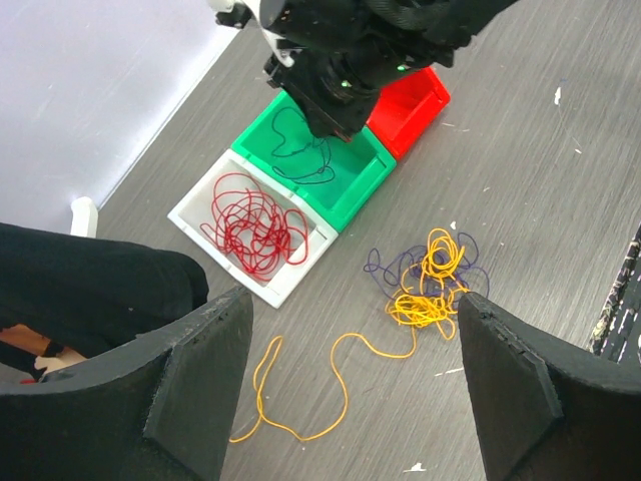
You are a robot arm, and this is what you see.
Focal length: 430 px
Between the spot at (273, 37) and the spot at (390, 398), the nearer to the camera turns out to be the spot at (273, 37).
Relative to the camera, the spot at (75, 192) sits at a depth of 70.6 cm.
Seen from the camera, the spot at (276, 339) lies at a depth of 54.8 cm.
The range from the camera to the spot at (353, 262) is 55.6 cm.
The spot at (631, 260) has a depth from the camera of 45.5 cm.
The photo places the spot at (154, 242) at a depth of 66.5 cm.
